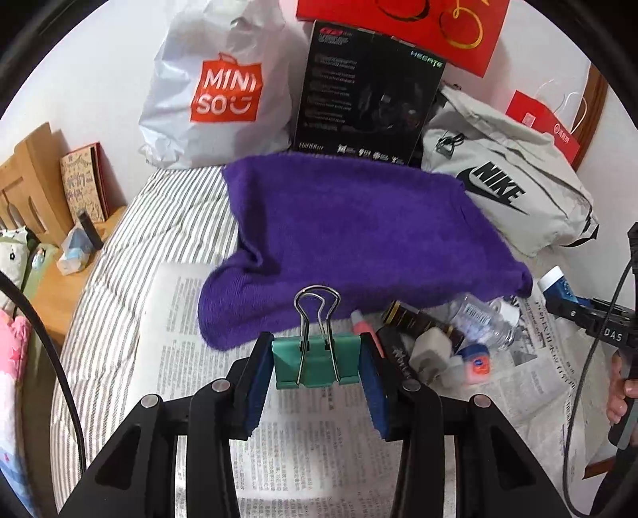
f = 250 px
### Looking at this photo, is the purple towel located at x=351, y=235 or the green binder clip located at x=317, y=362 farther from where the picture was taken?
The purple towel

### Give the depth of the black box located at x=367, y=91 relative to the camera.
~28.4cm

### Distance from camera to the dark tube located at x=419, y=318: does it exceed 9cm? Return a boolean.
True

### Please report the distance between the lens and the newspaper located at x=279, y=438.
~13.6cm

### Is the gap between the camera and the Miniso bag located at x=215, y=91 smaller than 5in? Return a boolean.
False

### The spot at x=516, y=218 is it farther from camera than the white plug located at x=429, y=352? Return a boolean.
True

